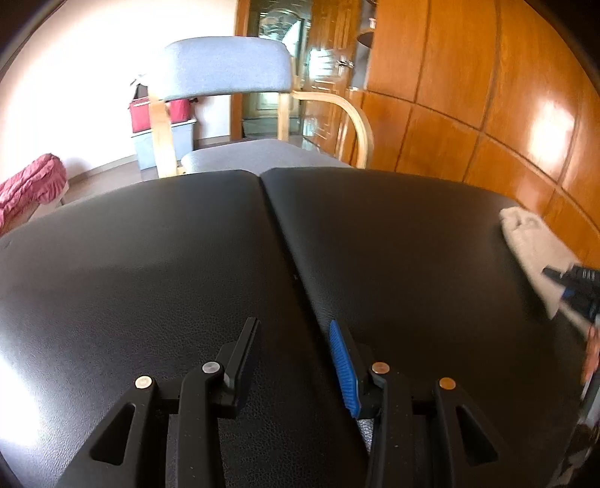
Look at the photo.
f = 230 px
Prompt: Of the point at (157,391) and the point at (424,208), which has the smaller depth?
a. the point at (157,391) b. the point at (424,208)
Response: a

Prompt: How far away from the viewer does the point at (215,168) sit?
a. 37 centimeters b. 53 centimeters
Response: b

Prompt: Which is more close to camera, the point at (427,142) or the point at (342,190)?
a. the point at (427,142) b. the point at (342,190)
Response: b

Prompt: From the camera's point of view, is the point at (120,241) more than 10 centimeters away?
a. No b. Yes
Response: b

Prompt: The point at (261,283) is how far from the camera?
a. 8 centimeters b. 4 centimeters c. 18 centimeters
Response: c

Prompt: Could you tell me how far apart the point at (215,168) and the point at (261,283) really are?
a. 82 centimeters b. 46 centimeters
Response: b

Prompt: So how far is the point at (427,142) from the point at (157,391)?
a. 118 centimeters b. 78 centimeters
Response: a

